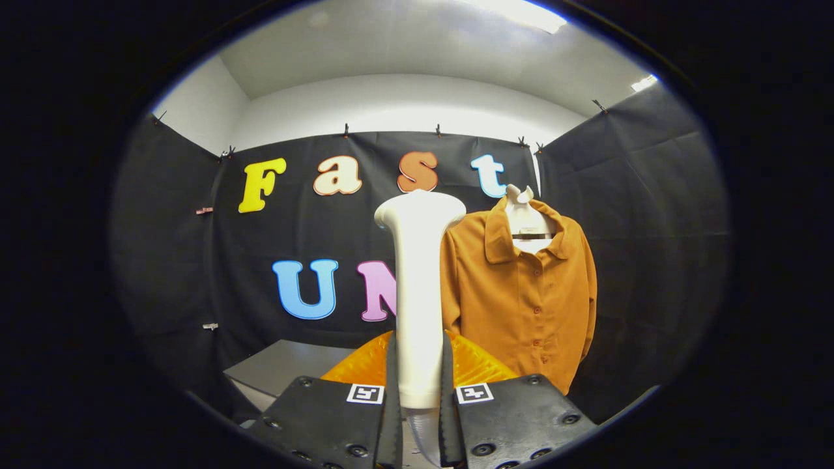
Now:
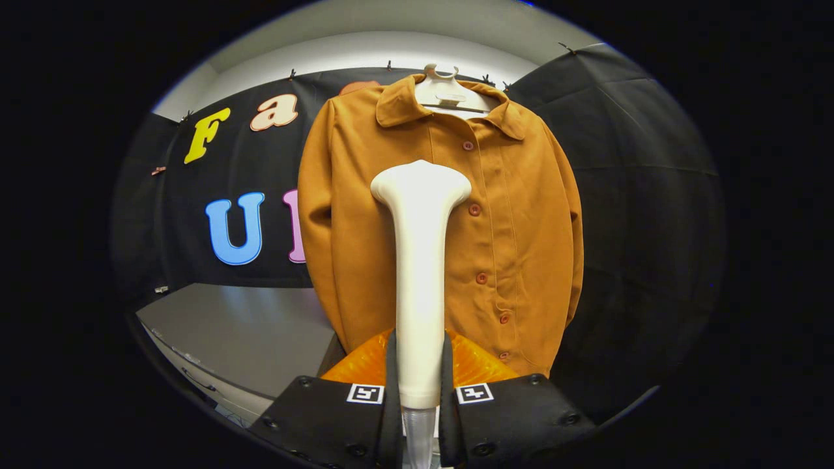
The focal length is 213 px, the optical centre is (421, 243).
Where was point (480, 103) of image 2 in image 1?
[543, 227]
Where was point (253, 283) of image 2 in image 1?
[323, 336]
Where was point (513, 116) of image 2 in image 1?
[565, 242]
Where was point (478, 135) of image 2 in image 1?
[543, 263]
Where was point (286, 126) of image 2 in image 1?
[352, 195]
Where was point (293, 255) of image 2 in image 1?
[365, 315]
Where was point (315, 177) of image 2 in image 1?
[449, 298]
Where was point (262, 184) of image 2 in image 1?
[335, 252]
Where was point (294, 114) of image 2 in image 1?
[359, 183]
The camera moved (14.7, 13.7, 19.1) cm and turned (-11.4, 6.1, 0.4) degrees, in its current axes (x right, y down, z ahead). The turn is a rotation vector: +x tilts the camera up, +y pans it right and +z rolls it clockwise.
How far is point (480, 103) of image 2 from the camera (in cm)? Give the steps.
In image 1: (543, 227)
Lens distortion: too large to triangulate
Estimated depth ≈ 27.2 cm
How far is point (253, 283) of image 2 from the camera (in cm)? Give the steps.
In image 1: (323, 336)
Lens distortion: too large to triangulate
Estimated depth ≈ 65.3 cm
